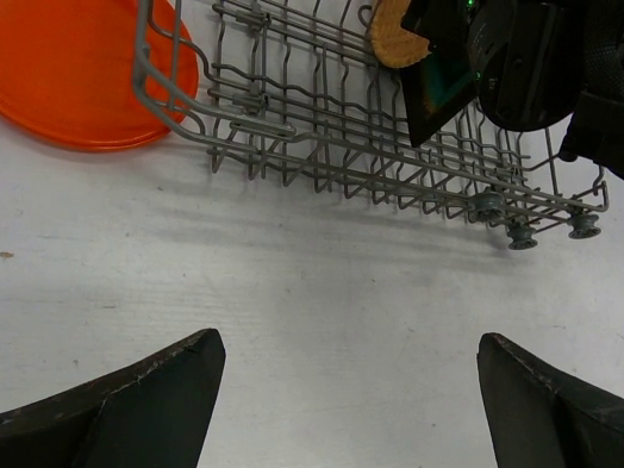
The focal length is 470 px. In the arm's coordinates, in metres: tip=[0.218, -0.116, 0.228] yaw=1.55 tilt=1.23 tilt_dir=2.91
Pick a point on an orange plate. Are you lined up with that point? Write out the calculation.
Orange plate: pixel (62, 52)
Where the gripper would land if lowered vertically: (204, 389)
Gap right in the picture ~ -0.123 m
Gap up in the picture ~ 0.224 m
Picture right, in the arm's axes = (cos(yaw), sin(yaw)) = (cos(1.55), sin(1.55)) = (0.021, 1.000)
Picture up, in the arm's axes = (-sin(yaw), cos(yaw)) = (-1.000, 0.021)
Move = gap right * picture right + gap up * picture up = -0.123 * (0.021, 1.000) + 0.224 * (-1.000, 0.021) = (-0.227, -0.118) m
New position = tip + move = (0.218, -0.116) + (-0.227, -0.118) = (-0.009, -0.234) m
Distance to move = sqrt((-0.227)**2 + (-0.118)**2) = 0.256 m
Lined up (within 0.02 m)? 0.256 >= 0.02, so no
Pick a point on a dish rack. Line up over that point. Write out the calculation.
Dish rack: pixel (304, 101)
Where the gripper would land if lowered vertically: (204, 389)
Gap right in the picture ~ 0.059 m
Gap up in the picture ~ 0.255 m
Picture right, in the arm's axes = (cos(yaw), sin(yaw)) = (cos(1.55), sin(1.55)) = (0.021, 1.000)
Picture up, in the arm's axes = (-sin(yaw), cos(yaw)) = (-1.000, 0.021)
Move = gap right * picture right + gap up * picture up = 0.059 * (0.021, 1.000) + 0.255 * (-1.000, 0.021) = (-0.254, 0.064) m
New position = tip + move = (0.218, -0.116) + (-0.254, 0.064) = (-0.036, -0.052) m
Distance to move = sqrt((-0.254)**2 + 0.064**2) = 0.262 m
Already lined up (within 0.02 m)? 0.262 >= 0.02, so no
